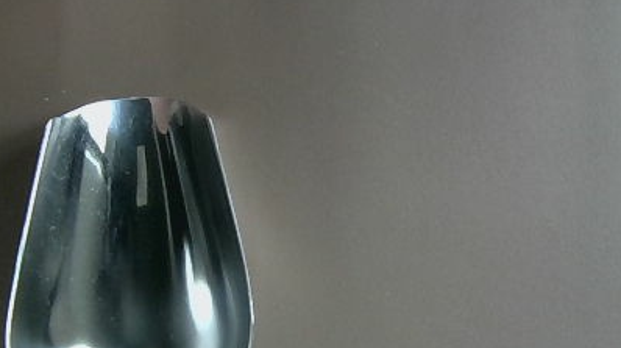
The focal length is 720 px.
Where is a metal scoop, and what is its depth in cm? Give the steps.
Position in the image: (128, 330)
Endpoints: (9, 304), (248, 341)
Span in the image = sqrt((248 - 9)^2 + (341 - 304)^2) = 242 px
Physical span ≈ 9.6 cm
Distance = focal length * physical span / span in the image = 720 * 9.6 / 242 = 28.6 cm
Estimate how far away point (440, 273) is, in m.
0.323
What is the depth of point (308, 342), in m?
0.321
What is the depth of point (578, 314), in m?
0.324
